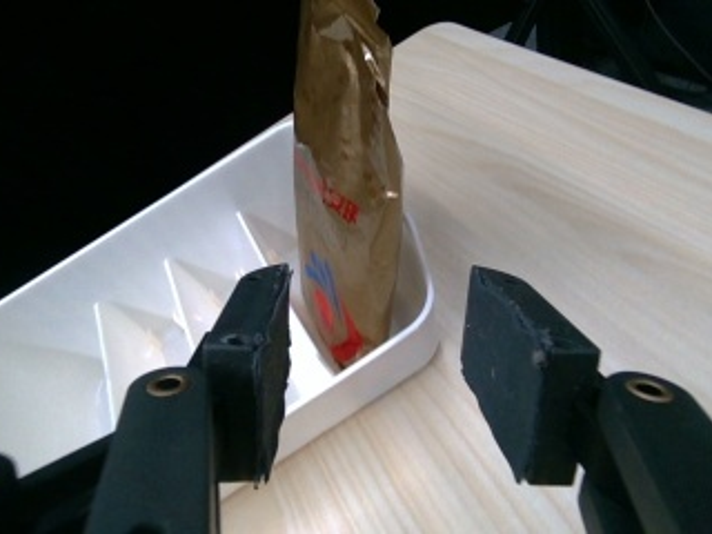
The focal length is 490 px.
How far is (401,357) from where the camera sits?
0.759ft

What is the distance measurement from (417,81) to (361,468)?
0.33 metres

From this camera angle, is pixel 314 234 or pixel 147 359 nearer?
pixel 314 234

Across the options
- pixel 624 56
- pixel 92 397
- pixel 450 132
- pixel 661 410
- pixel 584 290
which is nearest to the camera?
pixel 661 410

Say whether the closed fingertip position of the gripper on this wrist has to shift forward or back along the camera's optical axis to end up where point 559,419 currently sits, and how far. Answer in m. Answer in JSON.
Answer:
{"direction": "back", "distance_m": 0.037}

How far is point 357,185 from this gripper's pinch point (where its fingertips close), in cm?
9.1

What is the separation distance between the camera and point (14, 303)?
0.877ft

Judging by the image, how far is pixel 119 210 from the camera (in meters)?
0.98

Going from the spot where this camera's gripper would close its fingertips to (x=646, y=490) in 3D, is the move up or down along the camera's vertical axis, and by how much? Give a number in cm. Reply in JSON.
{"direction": "down", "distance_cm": 1.8}

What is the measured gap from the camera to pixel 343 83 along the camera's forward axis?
180 mm

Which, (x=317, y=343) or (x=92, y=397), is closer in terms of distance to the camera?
(x=317, y=343)

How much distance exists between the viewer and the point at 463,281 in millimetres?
289

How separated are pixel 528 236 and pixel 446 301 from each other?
64mm

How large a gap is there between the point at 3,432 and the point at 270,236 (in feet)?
0.59

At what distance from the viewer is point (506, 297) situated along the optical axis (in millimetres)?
88

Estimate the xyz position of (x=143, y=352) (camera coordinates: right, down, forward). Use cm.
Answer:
(-13.6, 5.5, 30.1)

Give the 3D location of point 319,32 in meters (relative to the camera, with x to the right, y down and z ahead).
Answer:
(-0.014, -0.089, 0.182)

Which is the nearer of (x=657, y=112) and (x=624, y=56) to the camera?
(x=657, y=112)

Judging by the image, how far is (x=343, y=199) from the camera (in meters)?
0.20

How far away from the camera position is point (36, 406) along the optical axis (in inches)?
10.67

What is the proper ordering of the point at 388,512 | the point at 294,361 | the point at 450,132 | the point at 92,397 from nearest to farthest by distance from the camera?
the point at 388,512
the point at 294,361
the point at 92,397
the point at 450,132

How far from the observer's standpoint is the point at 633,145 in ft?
1.02

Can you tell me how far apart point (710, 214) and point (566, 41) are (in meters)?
1.13

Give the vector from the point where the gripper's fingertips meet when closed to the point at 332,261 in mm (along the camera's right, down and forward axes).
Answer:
(-14, -9, 115)

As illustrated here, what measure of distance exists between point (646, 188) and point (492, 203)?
0.09 m

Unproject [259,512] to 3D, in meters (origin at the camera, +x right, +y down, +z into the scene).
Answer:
(-0.049, 0.125, 0.243)

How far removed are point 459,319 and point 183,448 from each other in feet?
0.76
